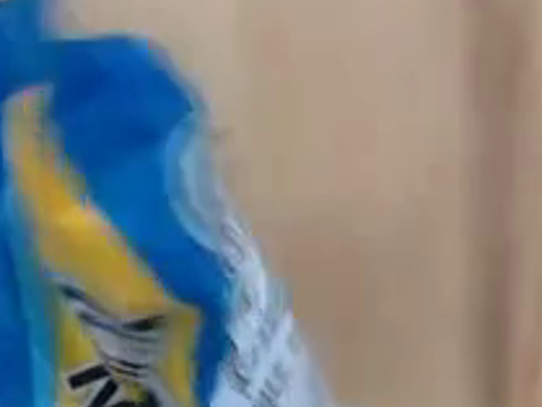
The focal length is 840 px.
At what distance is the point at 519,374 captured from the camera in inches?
7.11

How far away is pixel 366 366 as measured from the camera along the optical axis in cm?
17.6

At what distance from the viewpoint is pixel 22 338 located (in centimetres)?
11.6

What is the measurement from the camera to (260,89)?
0.499 feet

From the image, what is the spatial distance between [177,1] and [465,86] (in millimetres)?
51

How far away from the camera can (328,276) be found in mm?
167

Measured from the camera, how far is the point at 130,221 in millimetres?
103

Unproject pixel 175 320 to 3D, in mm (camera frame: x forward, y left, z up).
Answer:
(104, 12, -14)

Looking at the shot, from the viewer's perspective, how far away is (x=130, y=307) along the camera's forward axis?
10.4 cm

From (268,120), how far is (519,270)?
0.06 metres

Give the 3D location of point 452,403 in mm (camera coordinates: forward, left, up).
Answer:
(182, -36, -41)

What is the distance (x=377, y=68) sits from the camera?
15.4cm

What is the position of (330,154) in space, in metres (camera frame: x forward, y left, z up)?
(0.158, -0.010, 0.008)

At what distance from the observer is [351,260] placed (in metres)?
0.17
